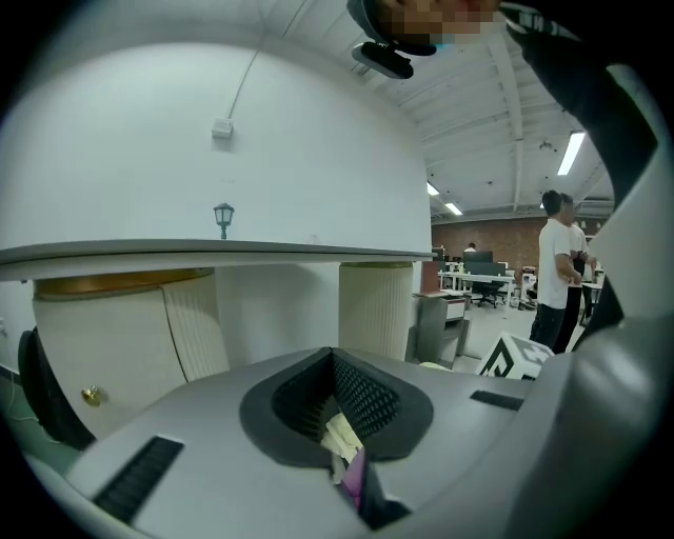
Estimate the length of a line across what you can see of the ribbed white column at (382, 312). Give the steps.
Real size: about 24.9 cm
Edges: (339, 312), (410, 312)
Apparent size = 410 - 339 = 71 px
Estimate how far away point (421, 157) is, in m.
1.48
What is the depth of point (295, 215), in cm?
72.3
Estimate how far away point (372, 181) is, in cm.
100.9
